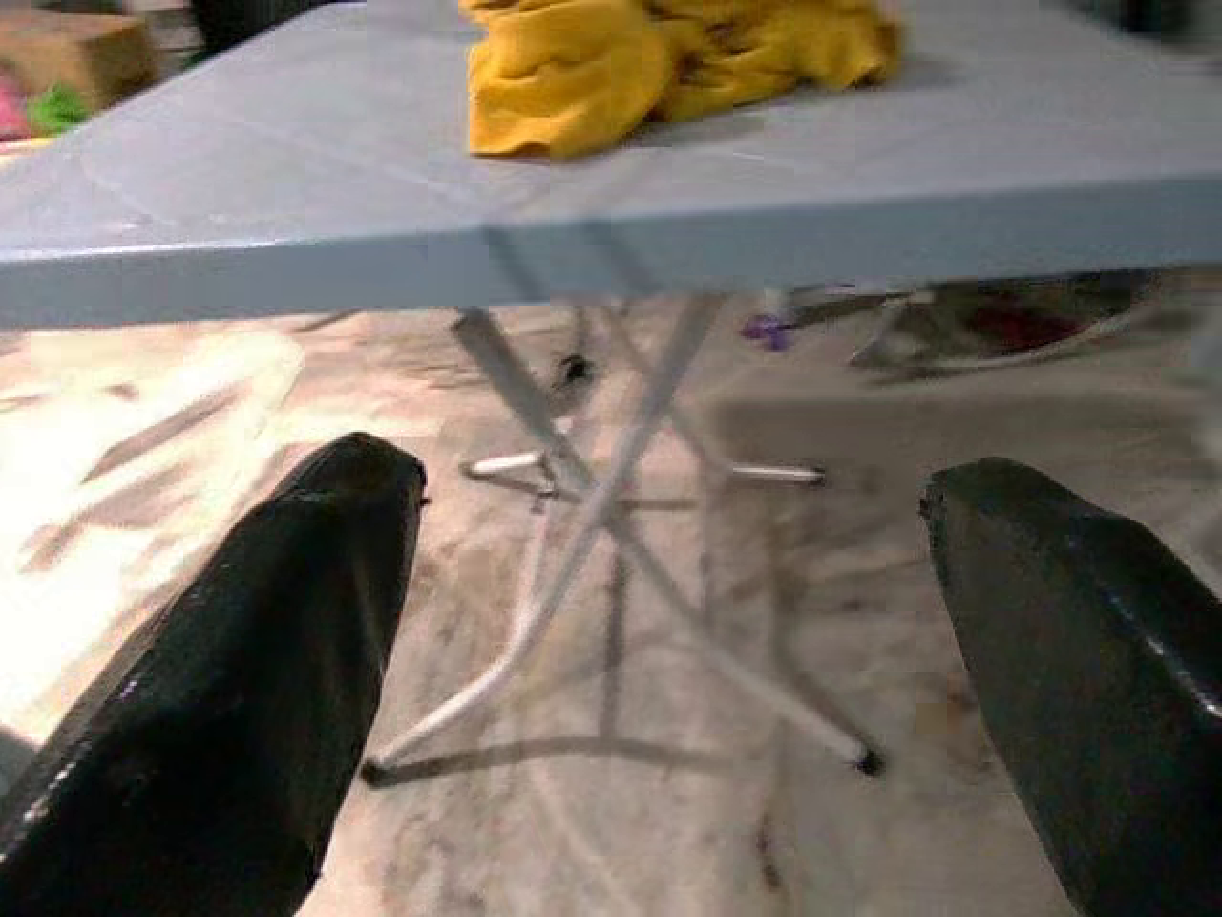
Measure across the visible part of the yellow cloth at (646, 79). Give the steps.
Physical span ≈ 24.9 cm
Edges: (468, 79), (884, 79)
Apparent span = 884 - 468 = 416 px
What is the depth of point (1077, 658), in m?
0.069
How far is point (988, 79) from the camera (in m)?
0.462
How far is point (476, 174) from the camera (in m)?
0.405
